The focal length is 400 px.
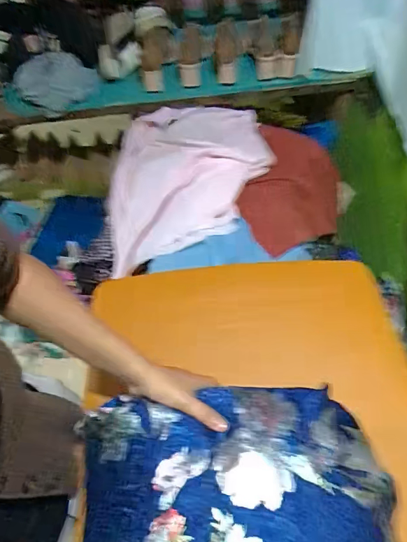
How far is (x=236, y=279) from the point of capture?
67.4cm

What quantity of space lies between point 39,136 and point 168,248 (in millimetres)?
940

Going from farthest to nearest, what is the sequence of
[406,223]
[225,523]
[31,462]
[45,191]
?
1. [45,191]
2. [406,223]
3. [225,523]
4. [31,462]

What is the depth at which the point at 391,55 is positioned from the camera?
1.101 m

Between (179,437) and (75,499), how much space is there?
0.475ft

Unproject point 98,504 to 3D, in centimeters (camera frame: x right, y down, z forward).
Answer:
(-10.9, 24.3, 42.0)

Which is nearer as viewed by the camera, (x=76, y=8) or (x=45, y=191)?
(x=76, y=8)

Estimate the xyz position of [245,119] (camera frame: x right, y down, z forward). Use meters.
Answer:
(0.119, -0.435, 1.153)

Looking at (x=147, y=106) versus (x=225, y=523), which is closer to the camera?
(x=225, y=523)

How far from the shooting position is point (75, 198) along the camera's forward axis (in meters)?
1.623

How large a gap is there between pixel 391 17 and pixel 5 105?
3.451ft

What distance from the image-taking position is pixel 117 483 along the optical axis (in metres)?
0.419

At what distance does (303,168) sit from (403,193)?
0.934 feet

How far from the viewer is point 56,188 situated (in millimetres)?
1623

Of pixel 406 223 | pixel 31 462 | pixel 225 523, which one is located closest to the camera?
pixel 31 462

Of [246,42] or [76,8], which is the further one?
[246,42]

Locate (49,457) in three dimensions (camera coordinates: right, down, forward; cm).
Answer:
(-13.4, 16.2, 35.0)

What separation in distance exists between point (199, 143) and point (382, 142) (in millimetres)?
494

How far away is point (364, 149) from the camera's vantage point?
1120mm

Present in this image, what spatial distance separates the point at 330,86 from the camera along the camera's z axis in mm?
1126

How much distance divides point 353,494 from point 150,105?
1.041m

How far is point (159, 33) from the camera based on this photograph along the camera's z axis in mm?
1089

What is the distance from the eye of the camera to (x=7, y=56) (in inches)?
43.58
